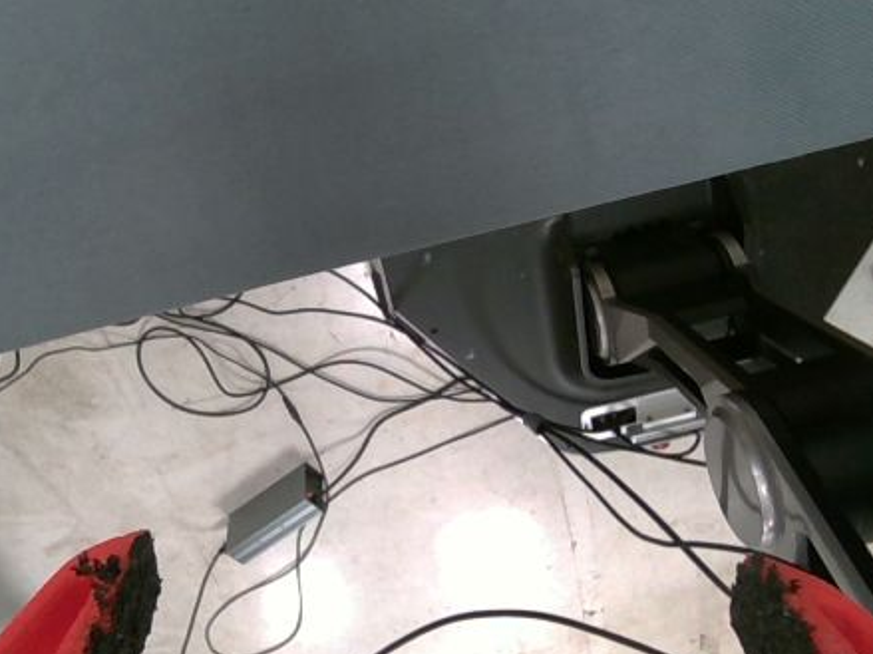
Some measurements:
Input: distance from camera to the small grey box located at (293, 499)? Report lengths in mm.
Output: Depth: 1523 mm.
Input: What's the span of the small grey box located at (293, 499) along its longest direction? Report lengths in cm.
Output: My estimate is 23.9 cm.
